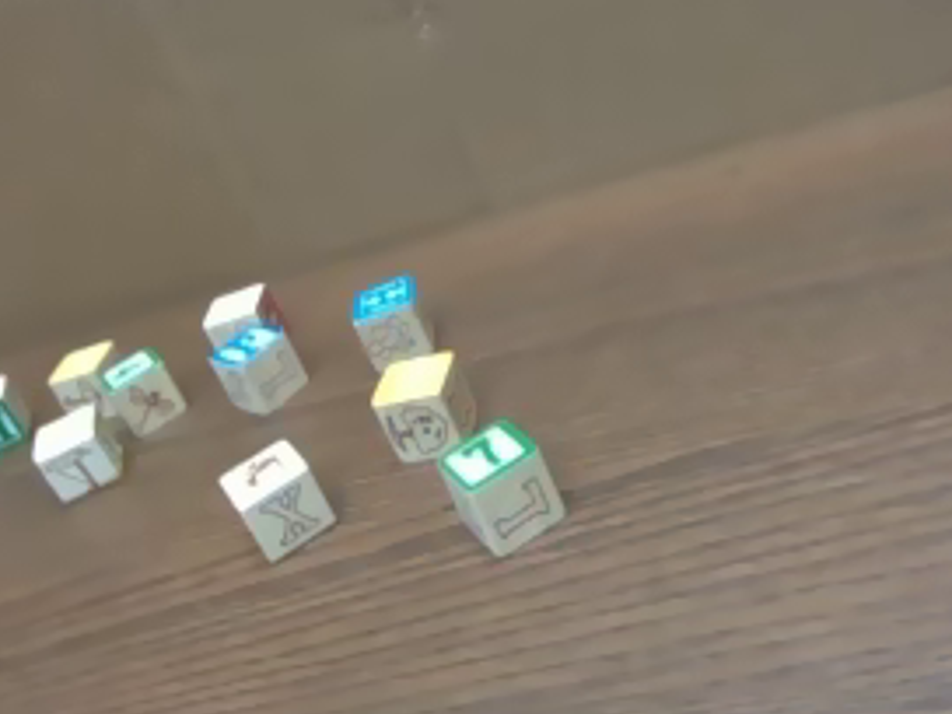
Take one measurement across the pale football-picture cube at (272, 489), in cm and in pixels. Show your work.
Physical span: about 3.8 cm
Edge pixels: (253, 459), (305, 542)
Span in the image = sqrt((305 - 253)^2 + (542 - 459)^2) = 98 px
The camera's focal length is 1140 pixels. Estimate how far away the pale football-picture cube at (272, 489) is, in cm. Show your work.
Depth = focal length * physical span / span in the image = 1140 * 3.8 / 98 = 44.2 cm
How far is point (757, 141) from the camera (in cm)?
60.2
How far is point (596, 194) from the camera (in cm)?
62.0
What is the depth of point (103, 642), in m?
0.438
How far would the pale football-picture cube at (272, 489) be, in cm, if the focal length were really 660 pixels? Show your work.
Depth = focal length * physical span / span in the image = 660 * 3.8 / 98 = 25.6 cm
